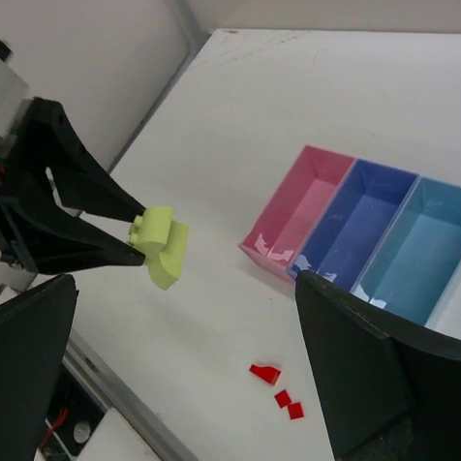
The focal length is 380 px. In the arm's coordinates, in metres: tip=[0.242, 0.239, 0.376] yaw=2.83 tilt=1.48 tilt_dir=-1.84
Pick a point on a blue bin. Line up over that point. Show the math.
Blue bin: pixel (416, 258)
Where the gripper would land: (346, 410)
Gap right in the picture: about 0.115 m
Gap up in the picture: about 0.153 m
Picture right, in the arm's axes = (cos(yaw), sin(yaw)) = (cos(2.83), sin(2.83)) = (-0.952, 0.307)
Picture up, in the arm's axes = (-sin(yaw), cos(yaw)) = (-0.307, -0.952)
Move = gap right * picture right + gap up * picture up = 0.115 * (-0.952, 0.307) + 0.153 * (-0.307, -0.952) = (-0.156, -0.110) m
Target = tip + move = (0.242, 0.239) + (-0.156, -0.110) = (0.086, 0.129) m
Length of the move = sqrt((-0.156)^2 + (-0.110)^2) = 0.191 m
Lined up already (within 0.02 m)? 0.191 >= 0.02, so no
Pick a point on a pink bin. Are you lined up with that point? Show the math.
Pink bin: pixel (307, 189)
Where the gripper would land: (346, 410)
Gap right in the picture: about 0.011 m (measured parallel to the ground, though from here the point appears left of the landing spot)
Gap up in the picture: about 0.289 m
Picture right, in the arm's axes = (cos(yaw), sin(yaw)) = (cos(2.83), sin(2.83)) = (-0.952, 0.307)
Picture up, in the arm's axes = (-sin(yaw), cos(yaw)) = (-0.307, -0.952)
Move = gap right * picture right + gap up * picture up = 0.011 * (-0.952, 0.307) + 0.289 * (-0.307, -0.952) = (-0.099, -0.272) m
Target = tip + move = (0.242, 0.239) + (-0.099, -0.272) = (0.143, -0.033) m
Length of the move = sqrt((-0.099)^2 + (-0.272)^2) = 0.289 m
Lined up (within 0.02 m)? 0.289 >= 0.02, so no
